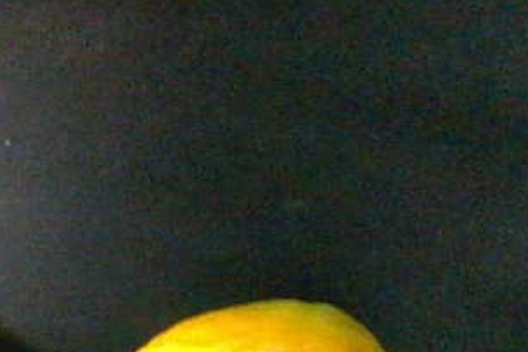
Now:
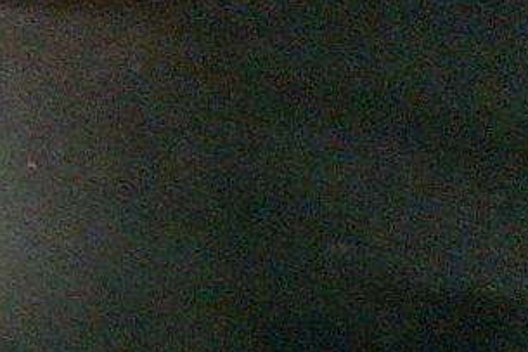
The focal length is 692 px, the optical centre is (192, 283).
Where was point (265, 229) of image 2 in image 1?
[229, 191]
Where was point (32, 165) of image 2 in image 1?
[6, 142]
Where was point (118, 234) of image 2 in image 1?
[90, 203]
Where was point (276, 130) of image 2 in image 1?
[237, 97]
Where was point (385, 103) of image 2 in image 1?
[341, 65]
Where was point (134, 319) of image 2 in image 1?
[106, 282]
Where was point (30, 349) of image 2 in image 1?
[9, 315]
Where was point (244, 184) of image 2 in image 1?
[208, 149]
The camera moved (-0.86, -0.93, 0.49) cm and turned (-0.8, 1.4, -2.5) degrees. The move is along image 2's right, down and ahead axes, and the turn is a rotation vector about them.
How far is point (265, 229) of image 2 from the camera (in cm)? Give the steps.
In image 1: (229, 191)
Lens distortion: small
Corrected for the turn = (229, 191) rotated by (0.8, -1.4, 2.5) degrees = (216, 183)
Shift in x = 216 - 265 = -49 px
Pixels from centre = 216 - 192 = 24 px
Depth = (focal length · move right - pixels from centre · move ahead) / shift = (692 · (-0.86) - 24 · 0.49) / (-49) = (-595.12 - 11.76) / (-49) = -606.88 / (-49) = 12.4 cm
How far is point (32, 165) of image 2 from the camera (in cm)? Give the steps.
In image 1: (6, 142)
Lens distortion: small
Corrected for the turn = (6, 142) rotated by (0.8, -1.4, 2.5) degrees = (-6, 122)
Shift in y = 122 - 165 = -43 px
Pixels from centre = 122 - 283 = -161 px
Depth = (focal length · move down - pixels from centre · move ahead) / shift = (692 · (-0.93) - (-161) · 0.49) / (-43) = (-643.56 - (-78.89)) / (-43) = -564.67 / (-43) = 13.1 cm
